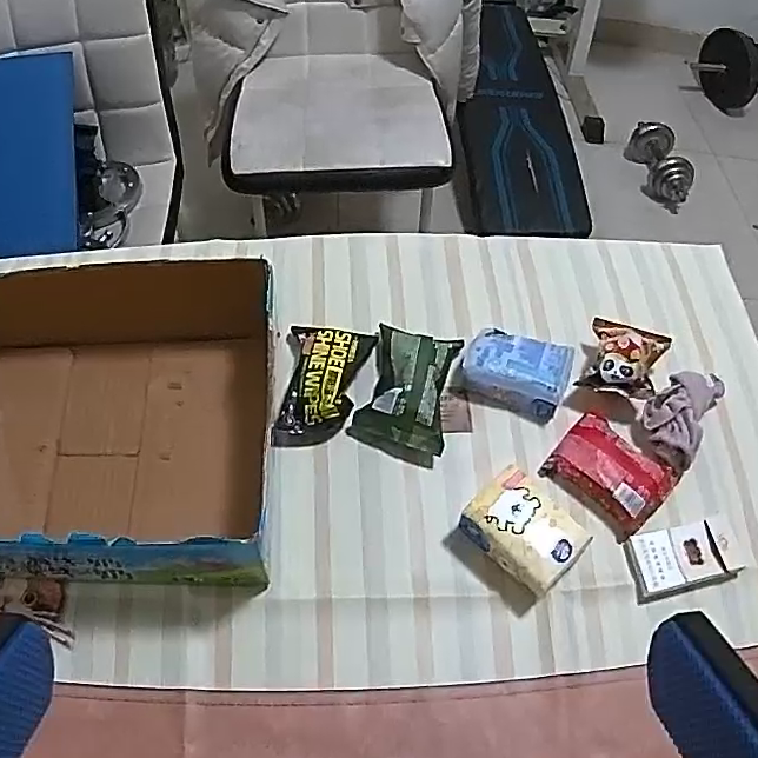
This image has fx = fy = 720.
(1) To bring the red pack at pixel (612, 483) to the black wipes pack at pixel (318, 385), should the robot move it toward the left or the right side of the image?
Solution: left
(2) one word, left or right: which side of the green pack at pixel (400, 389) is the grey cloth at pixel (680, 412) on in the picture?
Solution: right
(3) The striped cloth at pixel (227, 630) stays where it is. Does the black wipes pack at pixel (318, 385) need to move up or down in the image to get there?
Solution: down
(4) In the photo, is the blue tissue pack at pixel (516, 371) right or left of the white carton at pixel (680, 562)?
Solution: left
